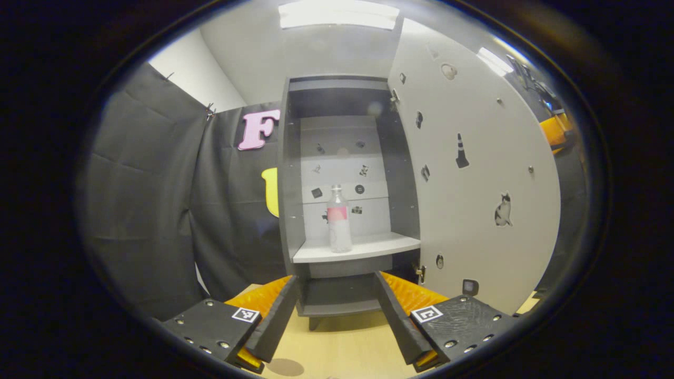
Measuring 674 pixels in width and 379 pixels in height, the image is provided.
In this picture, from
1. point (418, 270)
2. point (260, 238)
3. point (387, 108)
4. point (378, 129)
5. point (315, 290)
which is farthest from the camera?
point (260, 238)

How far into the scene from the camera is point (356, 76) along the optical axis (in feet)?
1.569

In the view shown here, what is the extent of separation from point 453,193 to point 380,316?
0.557m

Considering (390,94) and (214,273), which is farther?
(214,273)

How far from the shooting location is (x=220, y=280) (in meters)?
0.764

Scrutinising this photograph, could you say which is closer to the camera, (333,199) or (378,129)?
(333,199)

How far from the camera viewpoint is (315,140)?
2.544ft

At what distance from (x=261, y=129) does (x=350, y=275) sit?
1116 millimetres

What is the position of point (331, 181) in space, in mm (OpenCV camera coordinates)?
(-22, -50, 745)

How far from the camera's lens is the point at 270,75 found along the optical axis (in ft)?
5.836

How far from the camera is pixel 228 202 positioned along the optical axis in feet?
2.839

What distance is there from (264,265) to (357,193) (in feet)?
2.333

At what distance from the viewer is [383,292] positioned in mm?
107

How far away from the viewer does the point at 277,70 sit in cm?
171.2

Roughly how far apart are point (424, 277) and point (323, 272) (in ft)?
1.436

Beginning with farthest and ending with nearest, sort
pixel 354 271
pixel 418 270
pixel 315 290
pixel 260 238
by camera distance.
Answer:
1. pixel 260 238
2. pixel 354 271
3. pixel 315 290
4. pixel 418 270

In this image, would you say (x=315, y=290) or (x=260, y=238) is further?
(x=260, y=238)

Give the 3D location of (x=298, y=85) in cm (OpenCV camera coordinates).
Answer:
(-13.8, -43.6, 48.4)

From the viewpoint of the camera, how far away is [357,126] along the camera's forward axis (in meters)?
0.794

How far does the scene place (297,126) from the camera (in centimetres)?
67.6

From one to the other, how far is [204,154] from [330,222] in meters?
1.059

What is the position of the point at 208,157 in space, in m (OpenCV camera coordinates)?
(-0.869, -0.262, 0.878)

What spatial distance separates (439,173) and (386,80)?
0.471 meters
